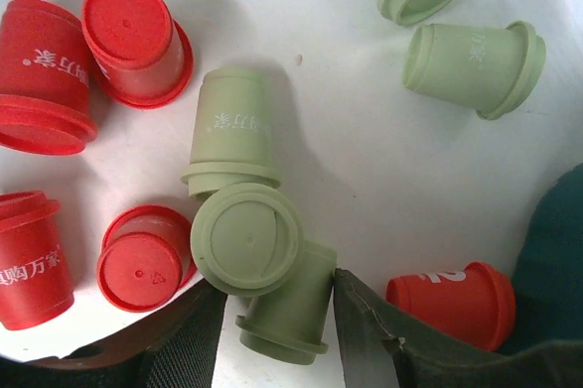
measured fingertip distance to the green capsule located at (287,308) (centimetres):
2.1
